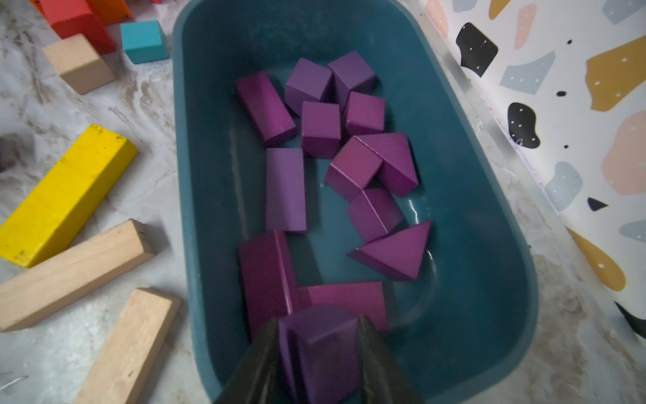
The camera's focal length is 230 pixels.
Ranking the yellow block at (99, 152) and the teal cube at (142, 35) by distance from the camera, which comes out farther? the teal cube
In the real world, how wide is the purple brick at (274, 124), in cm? approx. 2.8 centimeters
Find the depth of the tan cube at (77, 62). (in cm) approx. 16.9 centimeters
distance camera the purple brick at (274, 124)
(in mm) approx. 178 millimeters
